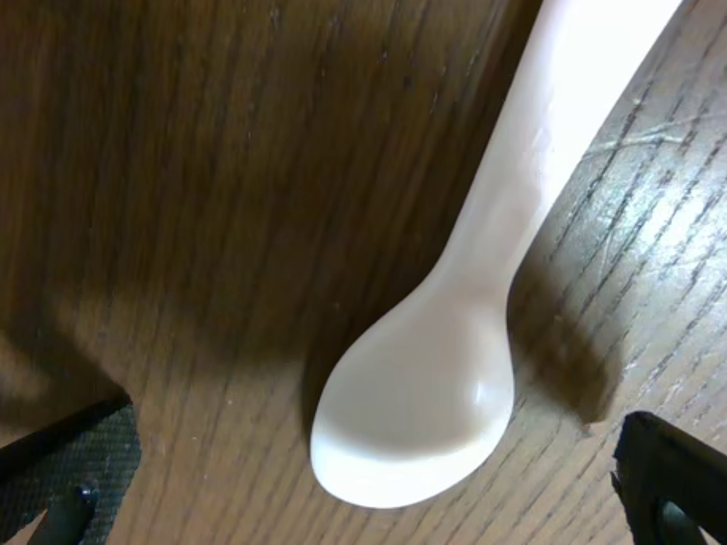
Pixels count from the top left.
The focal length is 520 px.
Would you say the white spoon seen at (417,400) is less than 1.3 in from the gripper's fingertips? yes
